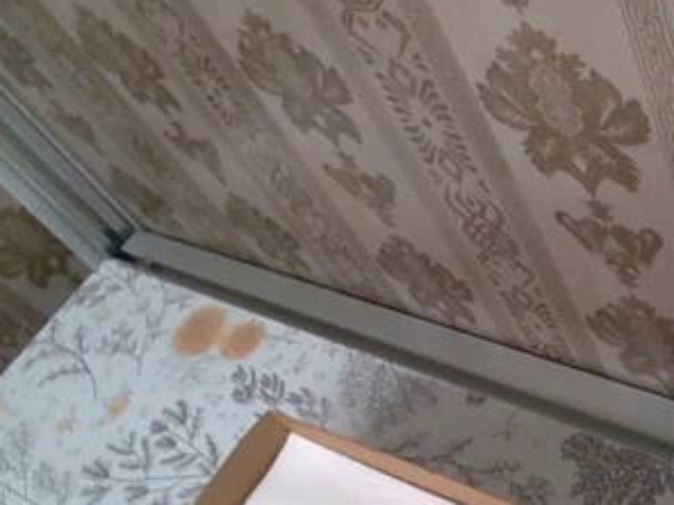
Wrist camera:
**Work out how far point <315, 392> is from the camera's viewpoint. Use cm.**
50.2 cm

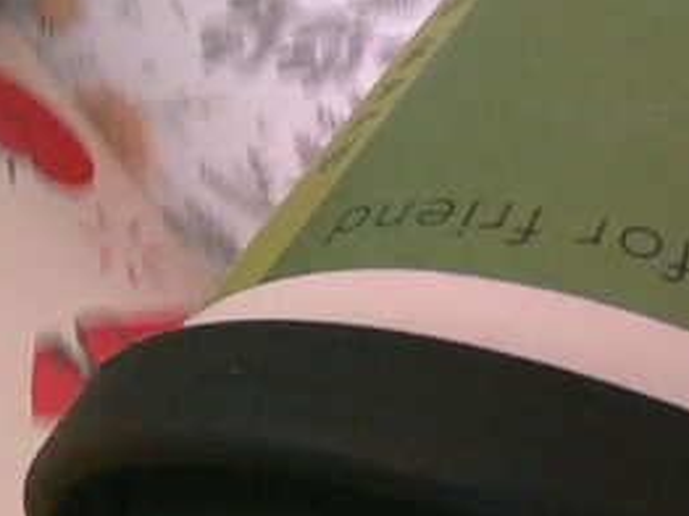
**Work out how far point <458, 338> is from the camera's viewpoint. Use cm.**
6.8 cm

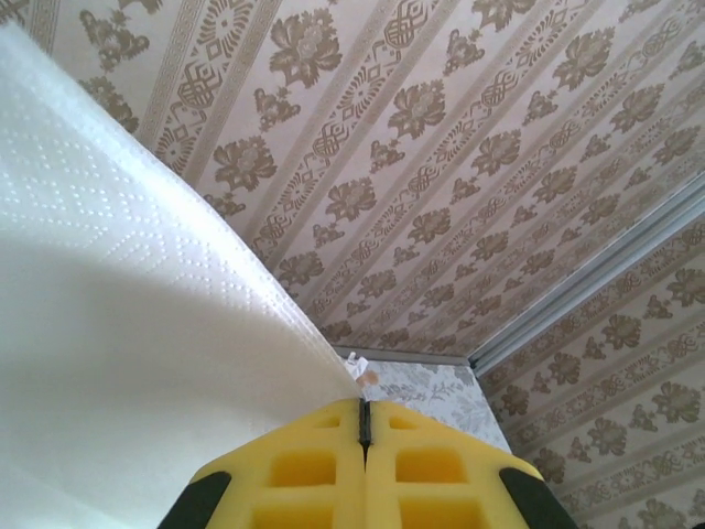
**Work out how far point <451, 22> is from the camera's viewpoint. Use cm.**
40.3 cm

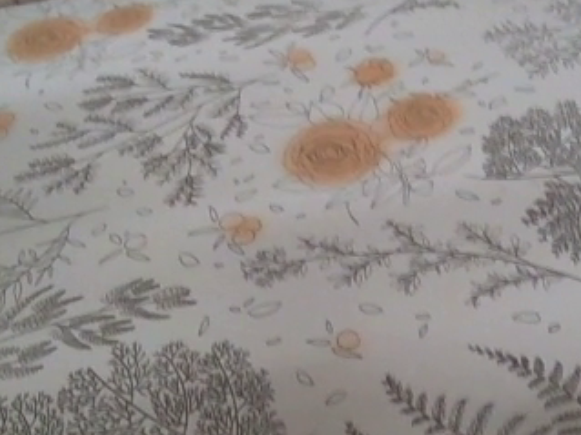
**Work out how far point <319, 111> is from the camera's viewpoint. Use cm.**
31.6 cm

